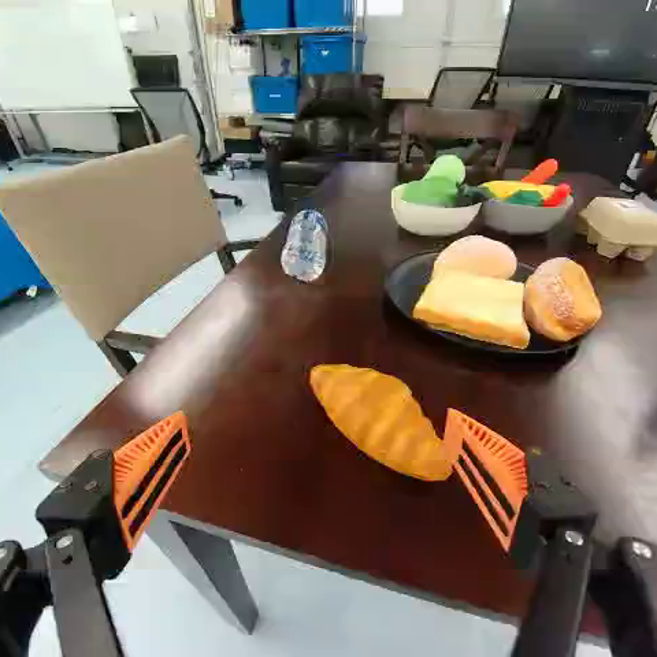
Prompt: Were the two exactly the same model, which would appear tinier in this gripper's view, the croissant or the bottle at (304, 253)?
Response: the bottle

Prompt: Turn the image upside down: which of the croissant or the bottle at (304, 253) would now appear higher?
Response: the croissant

